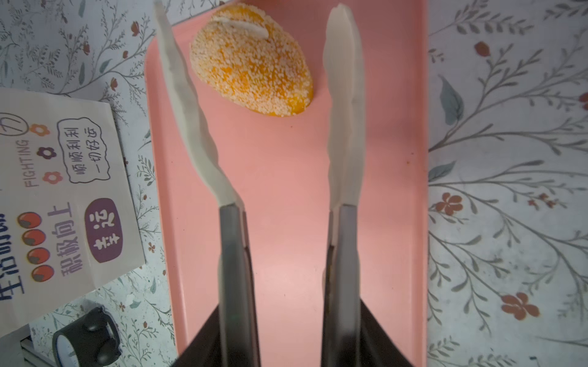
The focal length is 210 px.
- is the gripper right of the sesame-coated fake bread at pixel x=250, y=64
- Yes.
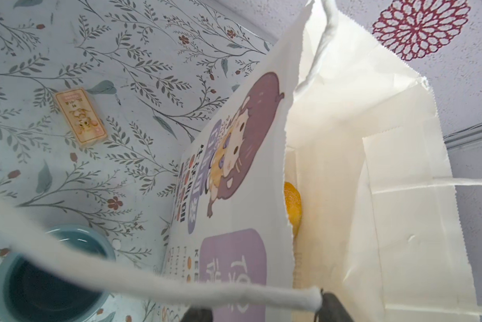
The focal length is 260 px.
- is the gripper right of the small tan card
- Yes.
